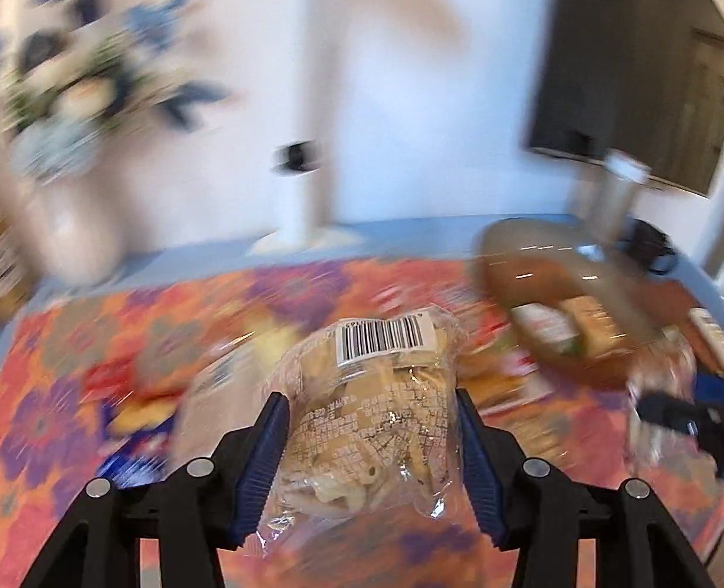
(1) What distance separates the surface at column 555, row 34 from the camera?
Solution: 34.6 centimetres
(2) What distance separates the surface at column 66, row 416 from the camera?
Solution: 22.5 centimetres
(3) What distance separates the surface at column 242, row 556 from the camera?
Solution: 18.0 centimetres
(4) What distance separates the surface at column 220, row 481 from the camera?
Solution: 6.9 centimetres
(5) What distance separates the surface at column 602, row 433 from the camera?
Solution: 27.3 centimetres
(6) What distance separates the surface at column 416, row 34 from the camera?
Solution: 38.4 centimetres
